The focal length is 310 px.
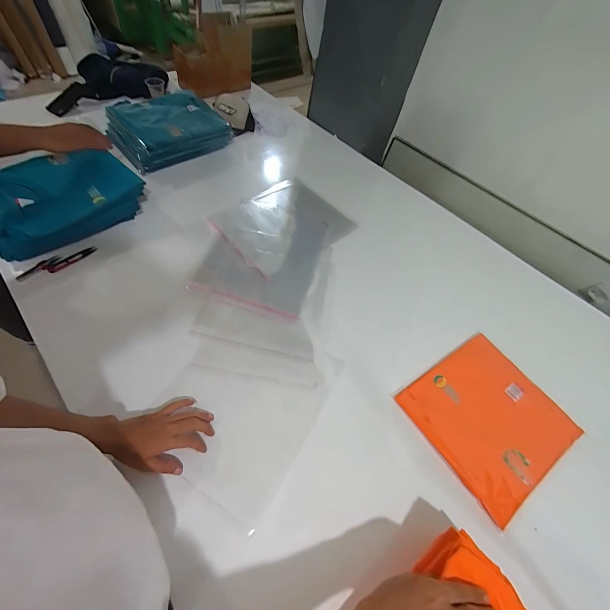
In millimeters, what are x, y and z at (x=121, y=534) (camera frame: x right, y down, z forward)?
(-220, 273, 364)

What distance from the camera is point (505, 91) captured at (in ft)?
3.51

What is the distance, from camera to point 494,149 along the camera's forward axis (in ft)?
4.12

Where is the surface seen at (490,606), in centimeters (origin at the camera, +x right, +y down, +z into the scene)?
(25.6, 41.9, 45.3)

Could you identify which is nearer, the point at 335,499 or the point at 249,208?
the point at 335,499

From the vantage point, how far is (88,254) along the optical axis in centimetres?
79.7

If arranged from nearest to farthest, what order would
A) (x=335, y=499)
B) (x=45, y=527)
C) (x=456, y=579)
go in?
(x=45, y=527), (x=456, y=579), (x=335, y=499)

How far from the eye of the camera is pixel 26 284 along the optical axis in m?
0.72

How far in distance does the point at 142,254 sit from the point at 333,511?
77.1cm

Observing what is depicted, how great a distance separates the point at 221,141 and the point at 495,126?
1038mm

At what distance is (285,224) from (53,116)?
1.07m

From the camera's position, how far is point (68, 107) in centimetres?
116.1

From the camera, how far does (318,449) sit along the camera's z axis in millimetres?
619

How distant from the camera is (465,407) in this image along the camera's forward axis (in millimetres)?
719

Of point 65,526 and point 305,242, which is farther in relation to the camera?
point 305,242

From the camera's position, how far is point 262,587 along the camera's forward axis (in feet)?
1.65

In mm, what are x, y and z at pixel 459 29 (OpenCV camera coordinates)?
(459, -823, 912)

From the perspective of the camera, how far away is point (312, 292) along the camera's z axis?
852 millimetres

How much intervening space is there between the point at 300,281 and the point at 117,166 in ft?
2.05

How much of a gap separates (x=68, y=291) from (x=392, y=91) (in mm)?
1442

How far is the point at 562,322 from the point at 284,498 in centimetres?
85.6

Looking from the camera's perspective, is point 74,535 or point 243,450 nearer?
point 74,535

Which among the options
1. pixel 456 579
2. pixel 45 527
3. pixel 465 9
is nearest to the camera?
pixel 45 527
